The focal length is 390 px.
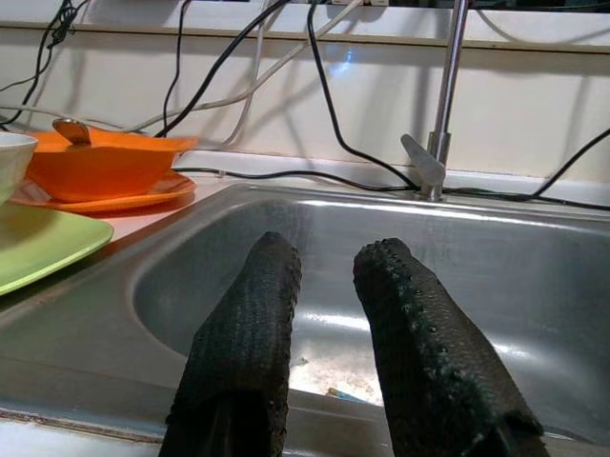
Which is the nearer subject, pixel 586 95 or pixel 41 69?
pixel 586 95

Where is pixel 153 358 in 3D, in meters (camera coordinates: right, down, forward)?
(-0.055, 0.050, 0.141)

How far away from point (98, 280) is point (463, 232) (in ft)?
1.33

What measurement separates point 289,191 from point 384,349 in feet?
1.42

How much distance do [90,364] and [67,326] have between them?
0.120ft

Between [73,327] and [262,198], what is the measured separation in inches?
12.79

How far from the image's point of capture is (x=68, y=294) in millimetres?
188

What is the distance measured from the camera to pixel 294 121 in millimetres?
576

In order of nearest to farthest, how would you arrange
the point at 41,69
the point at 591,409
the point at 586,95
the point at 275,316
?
the point at 275,316
the point at 591,409
the point at 586,95
the point at 41,69

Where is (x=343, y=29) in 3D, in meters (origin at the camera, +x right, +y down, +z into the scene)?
(0.053, -0.257, 0.500)

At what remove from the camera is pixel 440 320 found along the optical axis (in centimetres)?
6.6

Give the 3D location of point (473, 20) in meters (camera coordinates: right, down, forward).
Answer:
(0.213, -0.255, 0.473)

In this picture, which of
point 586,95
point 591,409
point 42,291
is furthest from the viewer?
point 586,95

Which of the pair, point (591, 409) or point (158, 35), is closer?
point (591, 409)

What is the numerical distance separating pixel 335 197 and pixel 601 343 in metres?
0.34

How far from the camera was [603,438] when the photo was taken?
1.243 ft

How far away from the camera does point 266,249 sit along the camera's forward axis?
0.10m

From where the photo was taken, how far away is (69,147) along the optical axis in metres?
0.32

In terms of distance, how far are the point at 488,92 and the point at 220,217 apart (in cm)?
40.1

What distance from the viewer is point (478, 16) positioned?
18.52 inches

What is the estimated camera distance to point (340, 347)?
48.4 centimetres

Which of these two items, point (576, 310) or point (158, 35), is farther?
point (158, 35)

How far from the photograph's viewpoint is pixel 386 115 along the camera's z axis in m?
0.55
